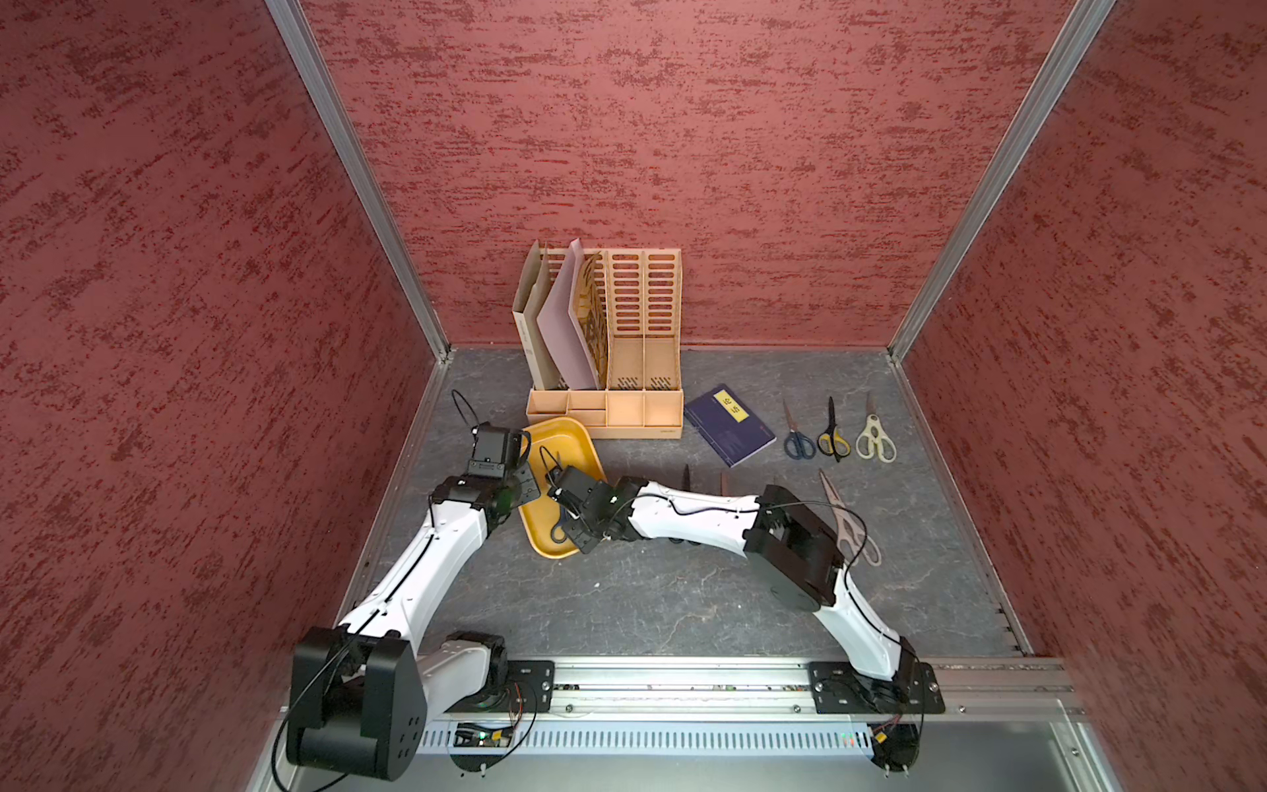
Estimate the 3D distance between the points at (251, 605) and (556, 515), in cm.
45.4
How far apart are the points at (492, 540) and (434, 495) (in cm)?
36.4
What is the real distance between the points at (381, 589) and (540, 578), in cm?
43.5
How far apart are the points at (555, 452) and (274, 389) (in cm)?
46.1
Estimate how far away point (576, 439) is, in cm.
96.7
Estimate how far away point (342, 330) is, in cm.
87.4
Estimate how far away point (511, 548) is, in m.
0.90
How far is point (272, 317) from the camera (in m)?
0.71
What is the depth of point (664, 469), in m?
1.01
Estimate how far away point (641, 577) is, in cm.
87.0
